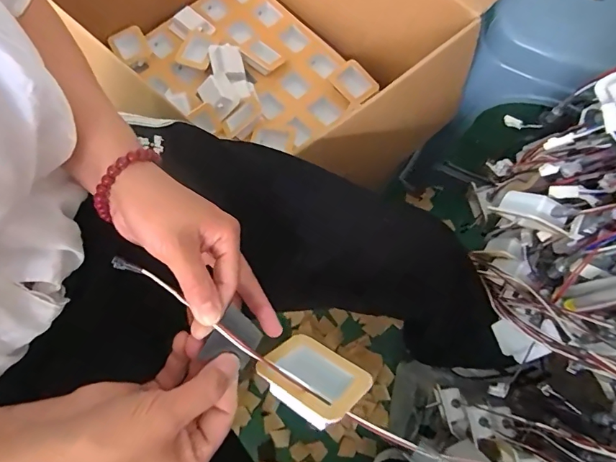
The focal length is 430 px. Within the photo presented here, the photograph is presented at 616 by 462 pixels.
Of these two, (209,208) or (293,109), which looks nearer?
(209,208)

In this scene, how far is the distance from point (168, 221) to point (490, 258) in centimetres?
43.3

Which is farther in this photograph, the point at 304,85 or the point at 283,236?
the point at 304,85

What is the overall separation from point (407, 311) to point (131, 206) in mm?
584

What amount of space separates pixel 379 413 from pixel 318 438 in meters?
0.135

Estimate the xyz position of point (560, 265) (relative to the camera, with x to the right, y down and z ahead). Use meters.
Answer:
(0.259, 0.035, 0.444)

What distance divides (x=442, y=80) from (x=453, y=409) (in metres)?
0.468

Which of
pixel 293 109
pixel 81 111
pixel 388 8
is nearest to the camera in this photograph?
pixel 81 111

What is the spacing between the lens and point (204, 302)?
11.18 inches

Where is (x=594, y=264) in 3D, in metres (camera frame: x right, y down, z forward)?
(0.279, 0.033, 0.422)

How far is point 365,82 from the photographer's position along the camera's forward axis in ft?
2.543

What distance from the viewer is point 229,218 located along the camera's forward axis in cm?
31.4

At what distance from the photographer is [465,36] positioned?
58.5 centimetres

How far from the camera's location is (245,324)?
0.300 meters

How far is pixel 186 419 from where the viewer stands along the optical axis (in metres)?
0.257

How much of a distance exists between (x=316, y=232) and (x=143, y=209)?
20.6 cm

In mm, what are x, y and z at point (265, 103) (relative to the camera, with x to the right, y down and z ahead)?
(-78, -236, 789)

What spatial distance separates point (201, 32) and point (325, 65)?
0.246 metres

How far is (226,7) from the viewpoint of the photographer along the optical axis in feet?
2.899

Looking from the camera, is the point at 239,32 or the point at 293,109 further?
the point at 239,32

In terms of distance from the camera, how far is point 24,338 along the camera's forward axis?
291 millimetres

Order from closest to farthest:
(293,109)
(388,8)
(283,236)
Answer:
1. (283,236)
2. (388,8)
3. (293,109)

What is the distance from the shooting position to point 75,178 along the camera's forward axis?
321 mm
